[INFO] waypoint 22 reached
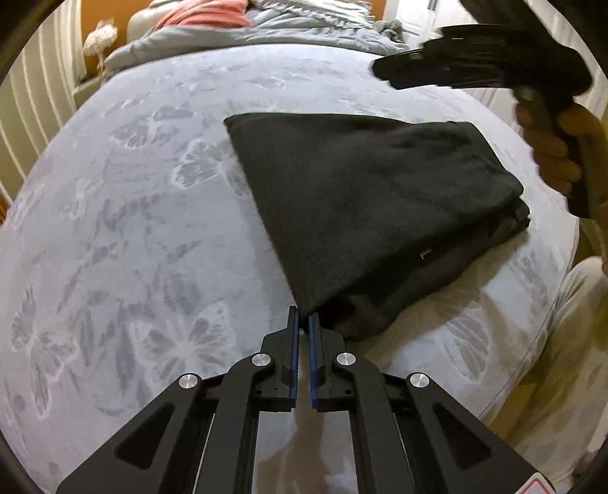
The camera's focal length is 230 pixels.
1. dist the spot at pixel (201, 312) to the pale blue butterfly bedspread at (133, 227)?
9.7 cm
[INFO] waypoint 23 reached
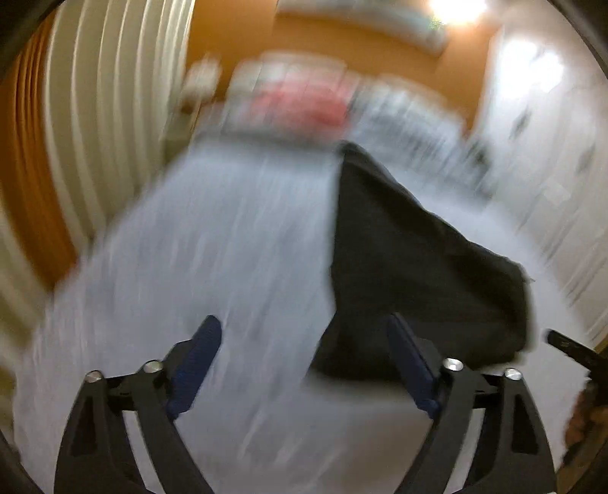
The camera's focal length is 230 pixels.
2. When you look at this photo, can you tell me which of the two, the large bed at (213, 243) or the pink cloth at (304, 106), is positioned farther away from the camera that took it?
The pink cloth
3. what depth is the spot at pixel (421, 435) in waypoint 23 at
23.3 cm
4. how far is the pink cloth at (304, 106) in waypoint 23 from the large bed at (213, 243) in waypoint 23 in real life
87.8 cm
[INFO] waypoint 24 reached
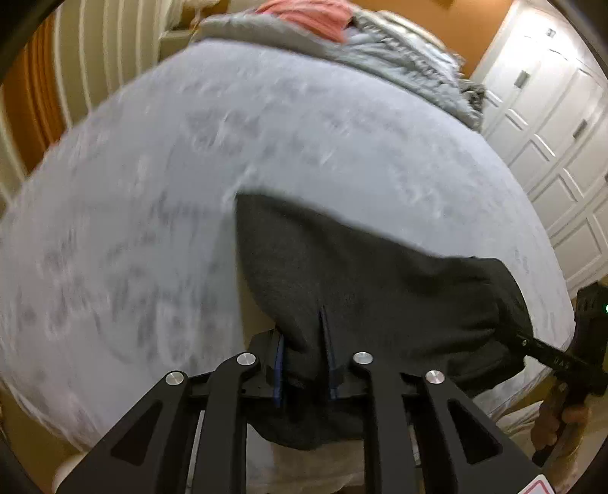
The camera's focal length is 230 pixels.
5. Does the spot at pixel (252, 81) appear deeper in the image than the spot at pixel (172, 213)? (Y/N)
Y
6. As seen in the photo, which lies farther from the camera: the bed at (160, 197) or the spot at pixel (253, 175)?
The spot at pixel (253, 175)
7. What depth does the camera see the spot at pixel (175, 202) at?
22.6 cm
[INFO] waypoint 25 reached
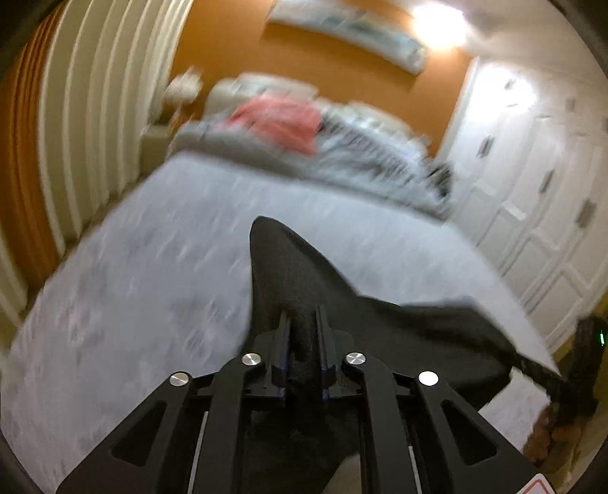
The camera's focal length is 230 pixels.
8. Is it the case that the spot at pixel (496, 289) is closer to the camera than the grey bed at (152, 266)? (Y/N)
N
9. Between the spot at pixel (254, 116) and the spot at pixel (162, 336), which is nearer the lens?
The spot at pixel (162, 336)
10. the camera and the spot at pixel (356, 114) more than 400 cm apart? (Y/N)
N
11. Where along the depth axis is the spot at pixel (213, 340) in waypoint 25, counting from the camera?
34.3 cm
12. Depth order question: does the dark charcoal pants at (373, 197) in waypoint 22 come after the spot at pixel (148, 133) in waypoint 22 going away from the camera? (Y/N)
N
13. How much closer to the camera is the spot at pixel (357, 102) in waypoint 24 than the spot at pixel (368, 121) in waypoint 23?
63.2 cm
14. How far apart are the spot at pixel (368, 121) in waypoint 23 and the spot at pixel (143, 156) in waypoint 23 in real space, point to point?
145.8 cm
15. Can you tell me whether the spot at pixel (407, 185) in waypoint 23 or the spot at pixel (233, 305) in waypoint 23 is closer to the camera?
The spot at pixel (233, 305) in waypoint 23
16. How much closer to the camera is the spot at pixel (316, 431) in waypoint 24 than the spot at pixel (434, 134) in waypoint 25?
176.6 cm
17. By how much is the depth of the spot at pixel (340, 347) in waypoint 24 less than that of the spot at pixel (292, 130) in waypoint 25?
98.5 cm
